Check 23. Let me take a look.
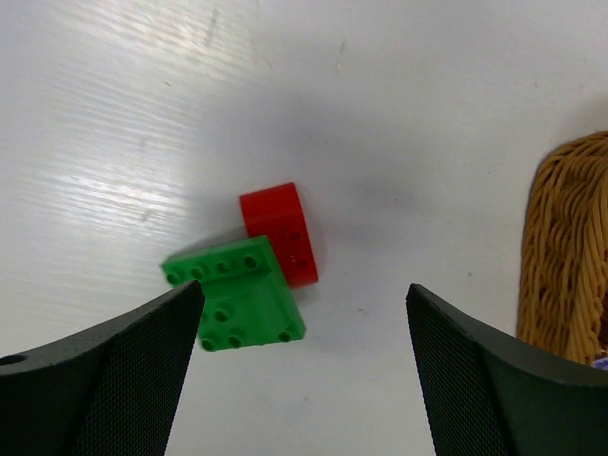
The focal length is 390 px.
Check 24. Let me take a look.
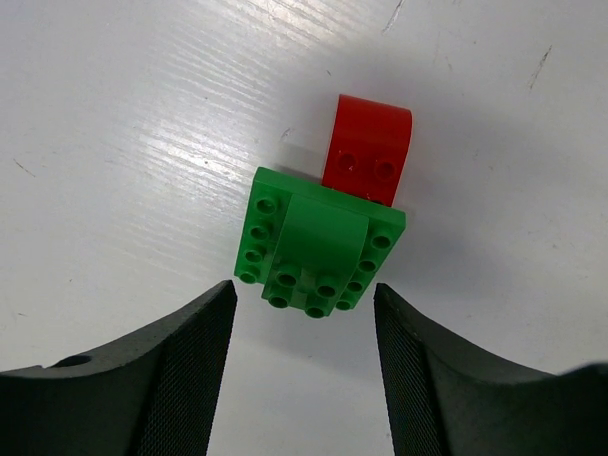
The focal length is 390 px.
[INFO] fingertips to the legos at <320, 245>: 1.9 centimeters.
